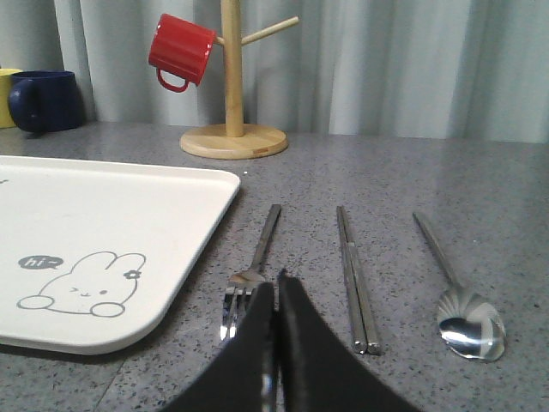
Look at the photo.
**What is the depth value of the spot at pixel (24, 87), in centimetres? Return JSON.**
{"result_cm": 58.0}

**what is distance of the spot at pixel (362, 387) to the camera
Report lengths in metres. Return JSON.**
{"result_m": 0.066}

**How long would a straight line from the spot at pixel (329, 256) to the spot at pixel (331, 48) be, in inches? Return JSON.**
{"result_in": 15.5}

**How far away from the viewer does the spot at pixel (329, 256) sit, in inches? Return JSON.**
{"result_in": 12.7}

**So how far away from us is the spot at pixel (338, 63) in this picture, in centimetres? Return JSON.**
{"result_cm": 61.8}

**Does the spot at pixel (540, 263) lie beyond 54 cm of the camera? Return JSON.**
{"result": false}

